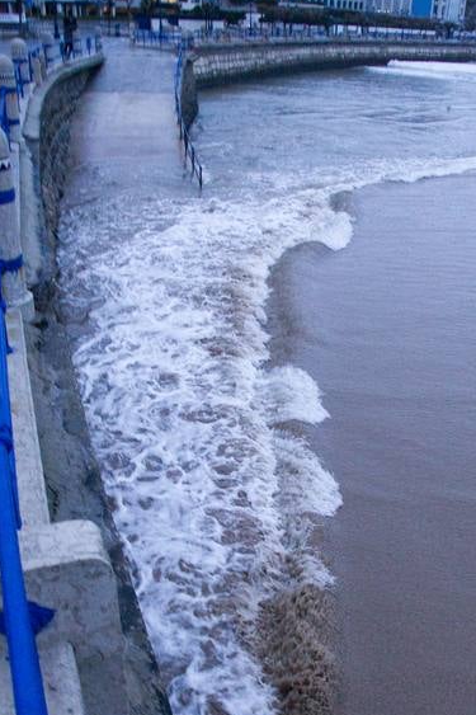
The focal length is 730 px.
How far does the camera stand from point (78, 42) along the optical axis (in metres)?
32.0

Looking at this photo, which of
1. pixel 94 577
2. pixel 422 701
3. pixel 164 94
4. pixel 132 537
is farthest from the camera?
pixel 164 94

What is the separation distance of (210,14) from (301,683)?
71.2 metres

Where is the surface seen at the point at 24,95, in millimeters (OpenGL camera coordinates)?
(-3899, 4759, -14178)

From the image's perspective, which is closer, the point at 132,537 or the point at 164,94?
the point at 132,537

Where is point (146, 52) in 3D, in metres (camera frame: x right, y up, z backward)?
(-4.17, 13.98, -35.59)

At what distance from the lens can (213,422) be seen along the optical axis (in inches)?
238

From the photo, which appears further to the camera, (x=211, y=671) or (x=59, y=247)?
(x=59, y=247)

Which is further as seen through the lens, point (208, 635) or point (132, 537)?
point (132, 537)

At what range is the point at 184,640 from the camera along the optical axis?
3.84 metres

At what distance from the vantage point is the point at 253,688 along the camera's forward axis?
3.56 m

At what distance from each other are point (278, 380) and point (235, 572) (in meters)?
2.72

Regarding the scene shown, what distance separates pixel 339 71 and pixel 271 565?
2374 inches

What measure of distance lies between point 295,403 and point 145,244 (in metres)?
5.16

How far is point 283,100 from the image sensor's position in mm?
34821

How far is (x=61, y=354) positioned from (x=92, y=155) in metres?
11.8

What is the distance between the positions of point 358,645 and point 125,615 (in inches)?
56.6

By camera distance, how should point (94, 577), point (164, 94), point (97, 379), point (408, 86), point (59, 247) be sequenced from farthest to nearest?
1. point (408, 86)
2. point (164, 94)
3. point (59, 247)
4. point (97, 379)
5. point (94, 577)

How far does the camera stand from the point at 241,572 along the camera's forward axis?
4.37m

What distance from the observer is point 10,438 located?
2008 mm

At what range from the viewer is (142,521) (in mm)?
4833

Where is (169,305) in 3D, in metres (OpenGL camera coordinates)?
(-0.78, 0.58, -8.49)

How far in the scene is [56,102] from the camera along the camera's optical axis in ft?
55.1
